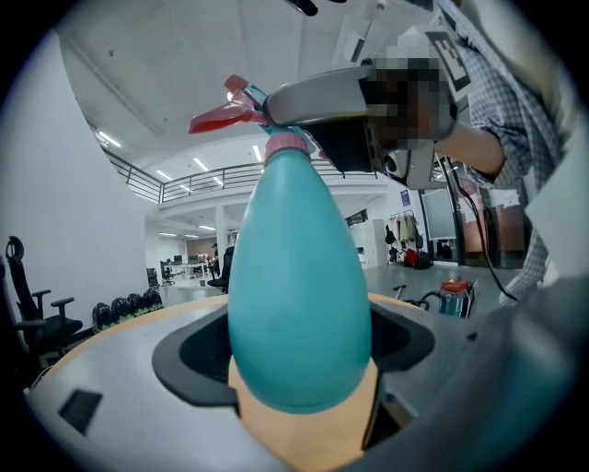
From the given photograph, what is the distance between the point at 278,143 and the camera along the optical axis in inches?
3.34

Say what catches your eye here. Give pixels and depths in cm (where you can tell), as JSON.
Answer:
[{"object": "pink collar", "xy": [287, 141], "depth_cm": 8.5}, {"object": "red trigger", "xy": [222, 119]}]
